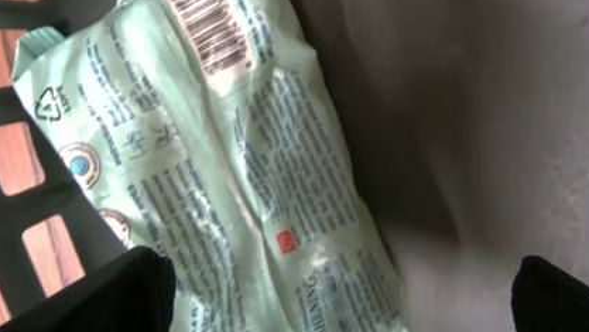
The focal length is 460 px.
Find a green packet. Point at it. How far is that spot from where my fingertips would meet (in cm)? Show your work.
Where the fingertips would meet: at (333, 275), depth: about 9.5 cm
Green packet: at (177, 103), depth: about 11.6 cm
Ahead = object depth - fingertip depth = 11.6 - 9.5 = 2.1 cm
Right of the fingertips: about -4.0 cm
Down from the fingertips: about -3.6 cm
Distance = sqrt(ahead^2 + right^2 + down^2) = sqrt(2.1^2 + (-4.0)^2 + (-3.6)^2) = 5.8 cm
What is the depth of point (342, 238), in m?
0.109
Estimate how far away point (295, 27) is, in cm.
11.6
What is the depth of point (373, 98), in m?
0.127
